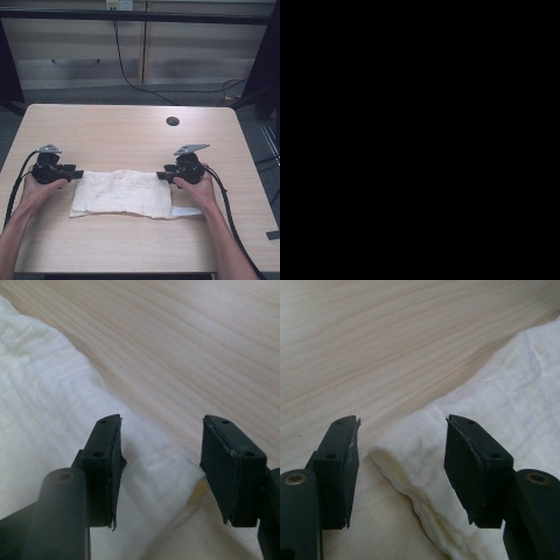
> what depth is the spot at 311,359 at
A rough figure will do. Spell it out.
fourteen centimetres
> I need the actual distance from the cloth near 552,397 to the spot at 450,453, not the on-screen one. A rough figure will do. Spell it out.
thirteen centimetres
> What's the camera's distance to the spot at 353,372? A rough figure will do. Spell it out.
fifteen centimetres
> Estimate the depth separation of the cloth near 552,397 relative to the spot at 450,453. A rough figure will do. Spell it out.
ten centimetres
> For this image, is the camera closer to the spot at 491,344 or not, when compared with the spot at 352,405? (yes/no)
no
